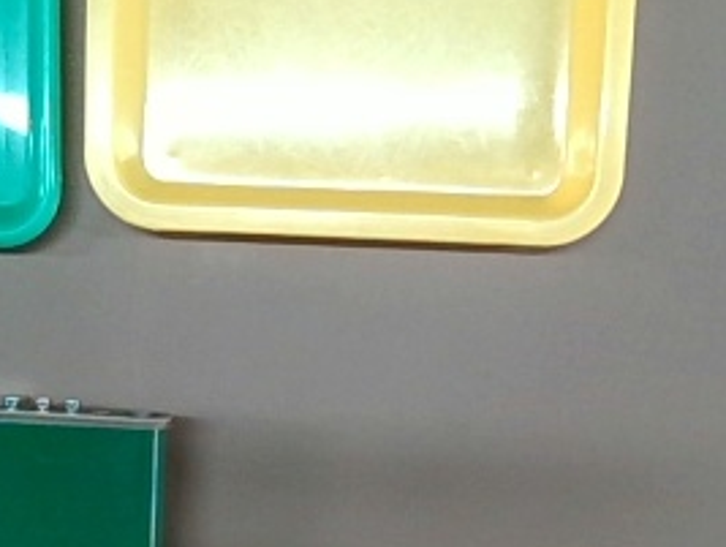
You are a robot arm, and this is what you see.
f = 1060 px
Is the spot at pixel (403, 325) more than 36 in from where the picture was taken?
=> no
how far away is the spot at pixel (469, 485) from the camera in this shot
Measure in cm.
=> 55.1 cm.
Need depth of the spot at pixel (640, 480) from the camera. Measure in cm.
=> Depth: 55.3 cm.
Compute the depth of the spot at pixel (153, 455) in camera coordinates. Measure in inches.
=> I'd estimate 19.1 in.
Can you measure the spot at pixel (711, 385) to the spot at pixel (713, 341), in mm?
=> Around 23 mm.
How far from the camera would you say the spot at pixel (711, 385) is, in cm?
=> The depth is 55.3 cm.
